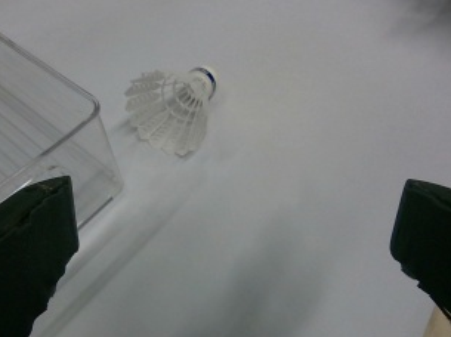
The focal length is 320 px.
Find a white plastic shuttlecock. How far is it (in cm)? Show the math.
Position in the image: (170, 96)
Endpoints: (127, 111), (206, 111)
Size in the image = 206 - 127 = 79 px
Actual size ~ 6.4 cm
Depth = focal length * actual size / size in the image = 320 * 6.4 / 79 = 25.9 cm
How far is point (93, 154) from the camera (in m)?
0.176
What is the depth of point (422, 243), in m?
0.077
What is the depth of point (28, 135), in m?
0.250
